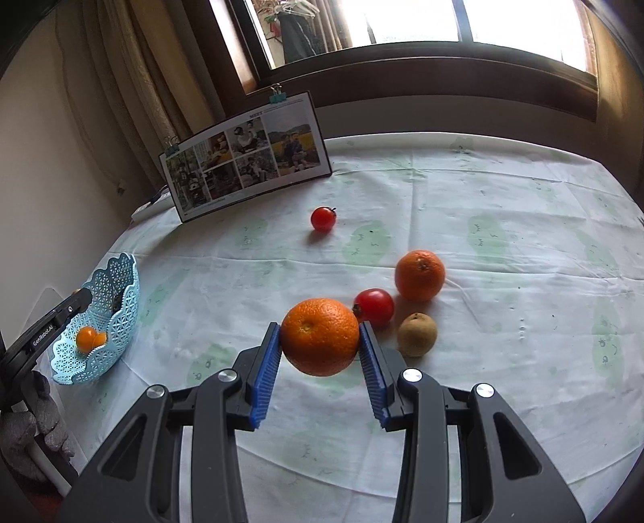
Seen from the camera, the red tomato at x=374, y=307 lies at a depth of 163 mm.
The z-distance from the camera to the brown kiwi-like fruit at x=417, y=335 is 140 mm.
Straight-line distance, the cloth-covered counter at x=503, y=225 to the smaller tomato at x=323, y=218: 197 mm.
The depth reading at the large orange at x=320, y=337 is 104 mm.
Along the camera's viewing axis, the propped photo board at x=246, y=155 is 362 mm out.
